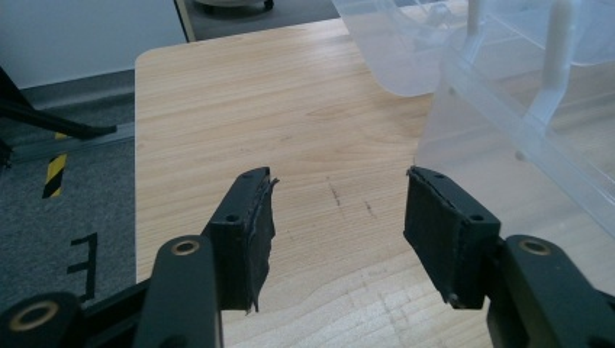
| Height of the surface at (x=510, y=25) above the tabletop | 0.125 m |
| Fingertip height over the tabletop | 0.113 m |
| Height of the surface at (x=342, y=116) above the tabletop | 0.000 m |
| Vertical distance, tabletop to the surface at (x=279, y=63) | 0.000 m |
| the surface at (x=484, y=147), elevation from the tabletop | 0.068 m |
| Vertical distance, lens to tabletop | 0.206 m |
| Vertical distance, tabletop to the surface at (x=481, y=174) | 0.052 m |
